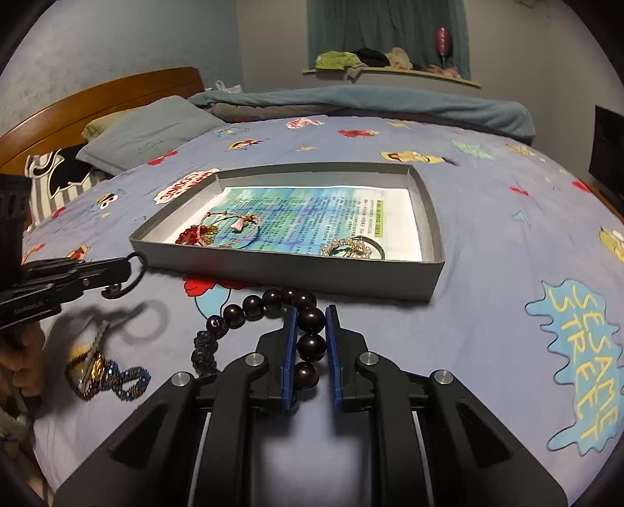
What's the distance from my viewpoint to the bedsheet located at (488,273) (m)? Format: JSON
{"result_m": 0.154}
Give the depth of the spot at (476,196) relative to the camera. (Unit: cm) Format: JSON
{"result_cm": 26.2}
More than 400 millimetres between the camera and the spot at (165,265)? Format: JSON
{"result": false}
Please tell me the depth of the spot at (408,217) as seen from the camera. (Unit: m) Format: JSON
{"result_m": 0.236}
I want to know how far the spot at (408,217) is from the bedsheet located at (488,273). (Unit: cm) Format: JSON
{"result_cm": 10.6}
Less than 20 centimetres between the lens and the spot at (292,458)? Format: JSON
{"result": true}
